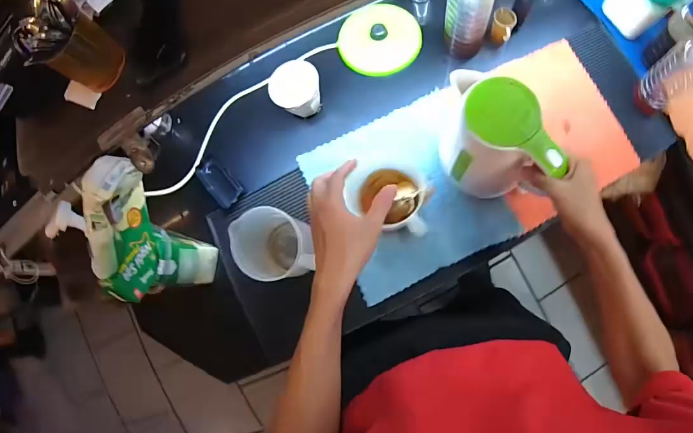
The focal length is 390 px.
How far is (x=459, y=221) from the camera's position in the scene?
63.8cm

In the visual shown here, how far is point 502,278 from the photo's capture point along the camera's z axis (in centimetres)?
143.4

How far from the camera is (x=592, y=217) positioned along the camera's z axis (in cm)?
38.0

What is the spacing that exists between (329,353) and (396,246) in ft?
0.94

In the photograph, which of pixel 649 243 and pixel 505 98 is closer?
pixel 505 98

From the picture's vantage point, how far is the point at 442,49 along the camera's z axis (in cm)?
69.7

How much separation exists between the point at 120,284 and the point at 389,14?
656mm

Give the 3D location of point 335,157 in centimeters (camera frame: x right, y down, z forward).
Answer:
(-2.0, -10.3, 68.6)

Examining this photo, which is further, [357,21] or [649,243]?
[649,243]

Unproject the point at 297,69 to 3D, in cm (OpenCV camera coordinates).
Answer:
(-9.0, -24.6, 63.3)

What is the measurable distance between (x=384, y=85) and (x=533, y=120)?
1.150 ft

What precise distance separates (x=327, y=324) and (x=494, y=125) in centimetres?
29.5

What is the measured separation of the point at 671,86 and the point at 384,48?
584 millimetres

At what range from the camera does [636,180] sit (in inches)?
30.07

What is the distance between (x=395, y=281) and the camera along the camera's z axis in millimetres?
641

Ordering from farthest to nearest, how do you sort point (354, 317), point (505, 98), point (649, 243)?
point (649, 243), point (354, 317), point (505, 98)

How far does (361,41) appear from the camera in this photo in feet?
2.29

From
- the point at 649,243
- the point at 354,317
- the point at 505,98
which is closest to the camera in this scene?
the point at 505,98

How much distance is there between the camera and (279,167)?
27.78 inches

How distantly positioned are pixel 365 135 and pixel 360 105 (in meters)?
0.07

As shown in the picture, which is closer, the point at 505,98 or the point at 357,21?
the point at 505,98

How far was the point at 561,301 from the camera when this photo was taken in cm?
136.4

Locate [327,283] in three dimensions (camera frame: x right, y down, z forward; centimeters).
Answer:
(-2.1, 7.1, 41.0)
